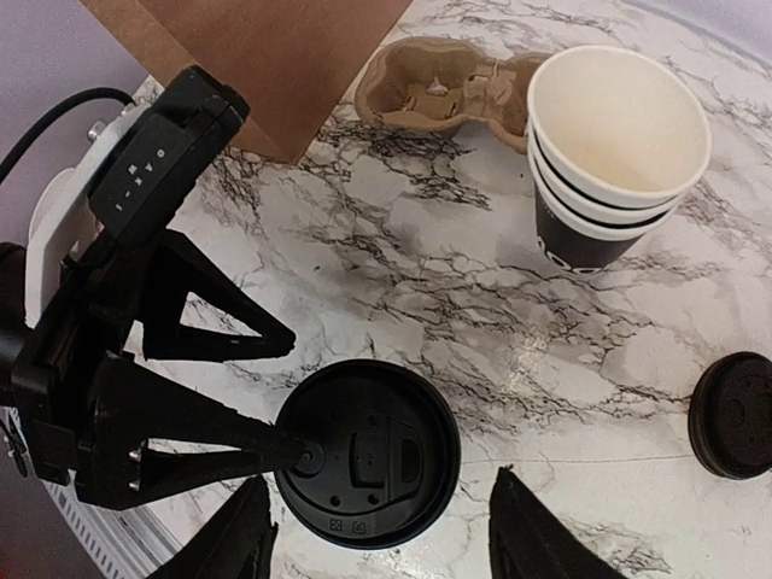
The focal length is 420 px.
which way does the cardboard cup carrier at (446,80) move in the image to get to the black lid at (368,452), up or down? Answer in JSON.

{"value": "down"}

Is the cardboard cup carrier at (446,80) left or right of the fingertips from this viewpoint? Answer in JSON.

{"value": "right"}

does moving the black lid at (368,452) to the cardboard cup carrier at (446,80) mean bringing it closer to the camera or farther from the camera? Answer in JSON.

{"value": "farther"}

